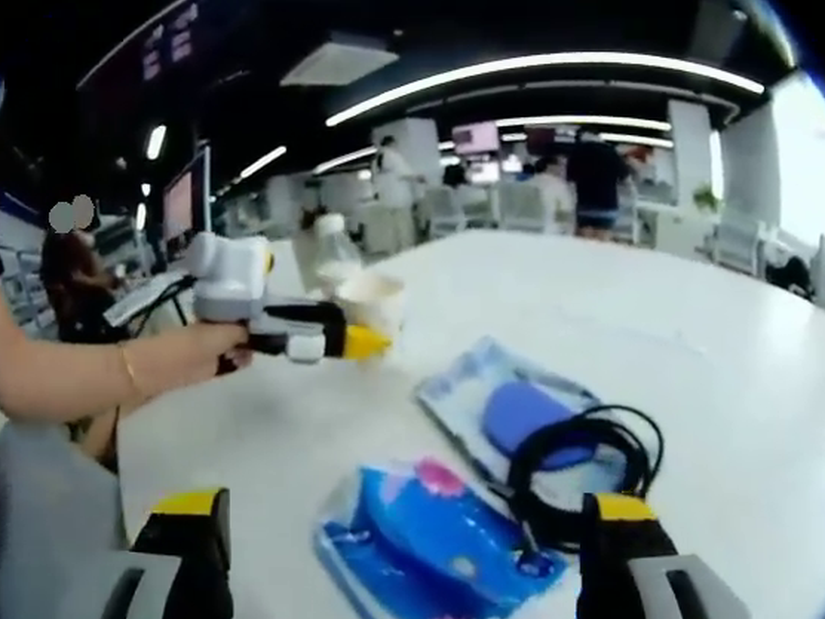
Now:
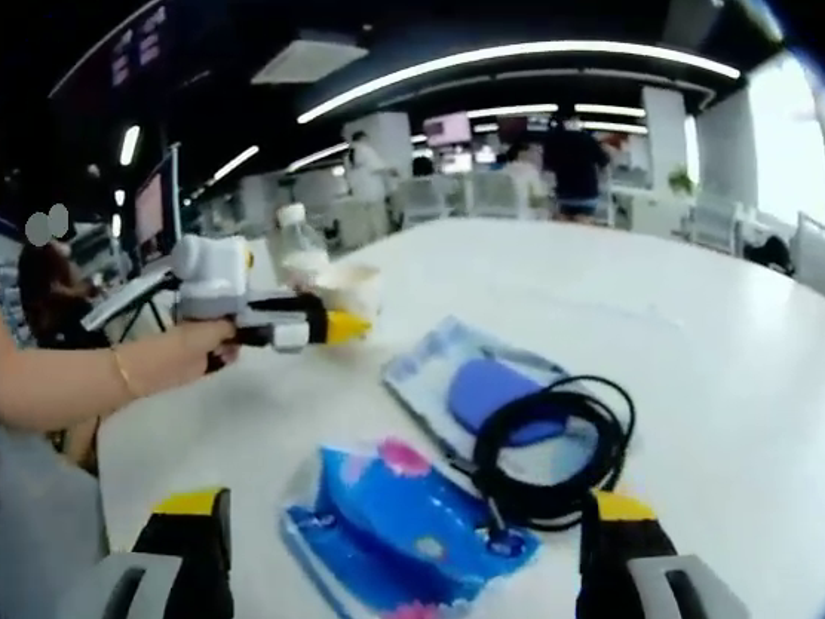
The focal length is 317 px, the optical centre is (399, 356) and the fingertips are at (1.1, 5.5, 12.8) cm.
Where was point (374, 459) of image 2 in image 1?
[411, 479]
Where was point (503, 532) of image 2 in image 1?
[536, 554]
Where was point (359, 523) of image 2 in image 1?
[397, 541]
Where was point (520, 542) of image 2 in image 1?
[548, 563]
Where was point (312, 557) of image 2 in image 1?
[346, 573]
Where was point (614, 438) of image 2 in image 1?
[642, 466]
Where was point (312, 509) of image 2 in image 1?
[348, 526]
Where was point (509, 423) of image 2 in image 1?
[542, 448]
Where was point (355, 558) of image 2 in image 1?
[391, 575]
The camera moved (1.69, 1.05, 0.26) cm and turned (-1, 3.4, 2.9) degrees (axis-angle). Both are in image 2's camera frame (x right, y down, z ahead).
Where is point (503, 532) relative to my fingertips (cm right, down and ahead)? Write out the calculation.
Same point in image 1: (536, 554)
Lens distortion: too large to triangulate
Depth by eye ≈ 14.8 cm
Right of the camera ≈ 5.7 cm
Down from the camera ≈ 9.6 cm
From the fingertips = (right, down, depth) − fingertips = (5.7, 9.6, 14.8) − (1.1, 5.5, 12.8) = (4.6, 4.1, 2.0) cm
Between the fingers? no
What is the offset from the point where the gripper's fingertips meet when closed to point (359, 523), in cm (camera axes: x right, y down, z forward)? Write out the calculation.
Same point in image 1: (397, 541)
Lens distortion: too large to triangulate
Depth by eye ≈ 15.4 cm
Right of the camera ≈ -2.1 cm
Down from the camera ≈ 9.0 cm
From the fingertips = (right, down, depth) − fingertips = (-2.1, 9.0, 15.4) − (1.1, 5.5, 12.8) = (-3.2, 3.5, 2.6) cm
Between the fingers? no
